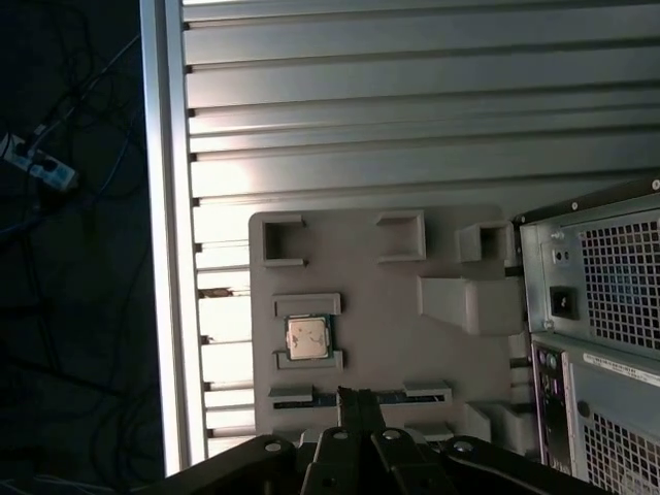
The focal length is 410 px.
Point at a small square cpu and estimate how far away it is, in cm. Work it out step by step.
Location: (307, 332)
Edge pixels: (285, 338), (330, 336)
Apparent span = √((330 - 285)² + (338 - 336)²) = 45 px
Actual span ≈ 3.6 cm
Depth = focal length × actual span / apparent span = 410 × 3.6 / 45 = 32.8 cm
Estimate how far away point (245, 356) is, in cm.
35.1
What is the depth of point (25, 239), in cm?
115.1
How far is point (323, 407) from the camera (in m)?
0.323
